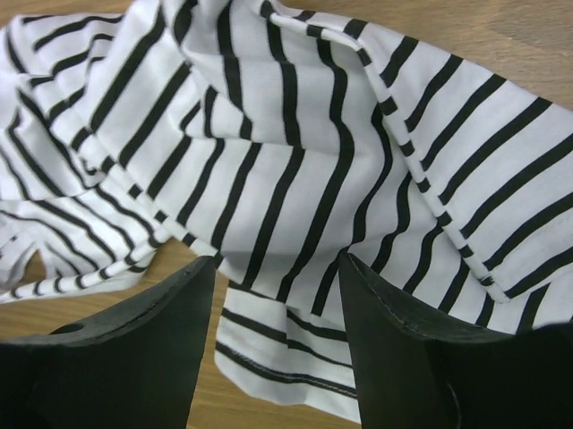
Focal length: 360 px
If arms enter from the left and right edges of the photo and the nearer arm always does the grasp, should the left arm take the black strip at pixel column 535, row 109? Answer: no
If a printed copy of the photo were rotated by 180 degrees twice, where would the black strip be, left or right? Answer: right
